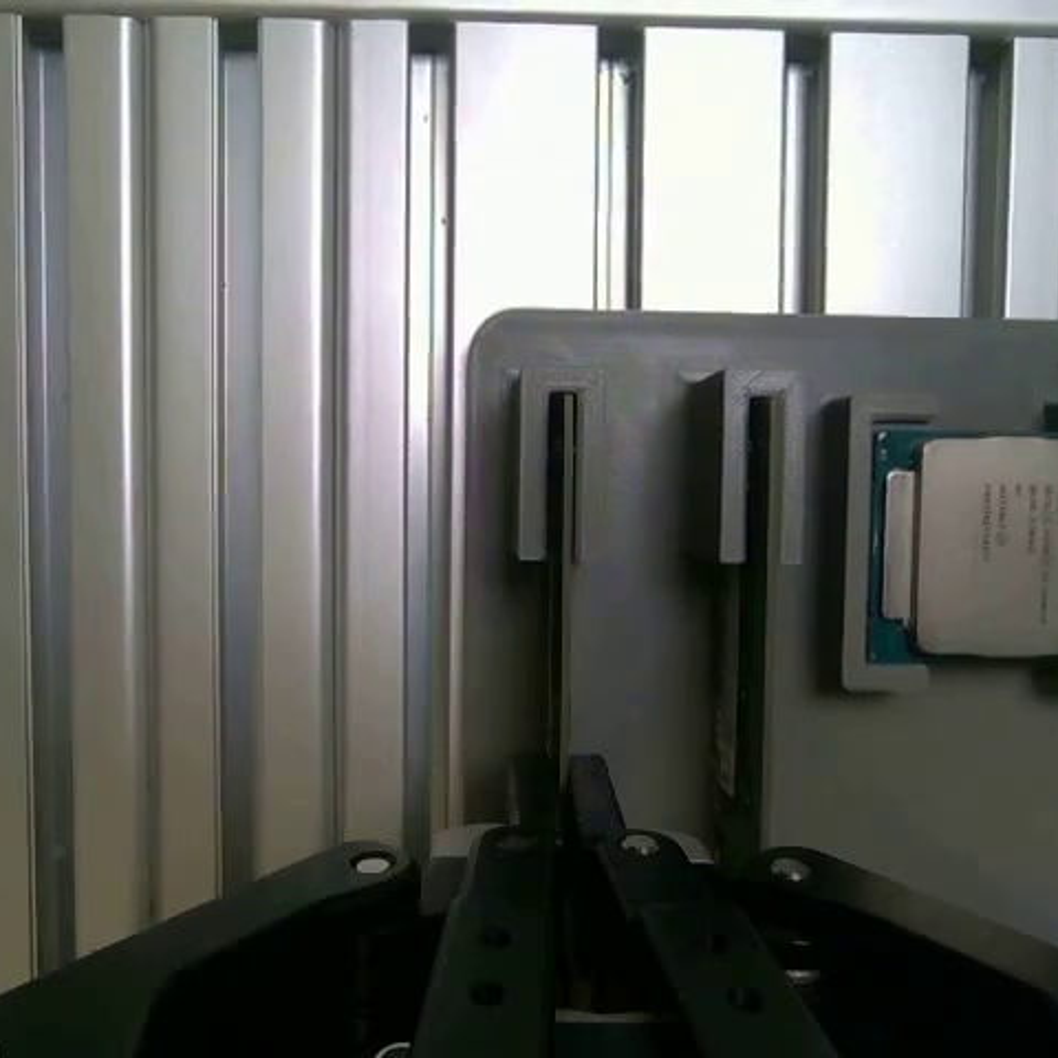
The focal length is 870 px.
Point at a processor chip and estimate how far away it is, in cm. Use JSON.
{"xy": [1010, 508], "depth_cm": 16.5}
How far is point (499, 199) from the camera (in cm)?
18.2
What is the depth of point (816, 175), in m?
0.185
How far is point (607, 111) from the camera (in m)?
0.185
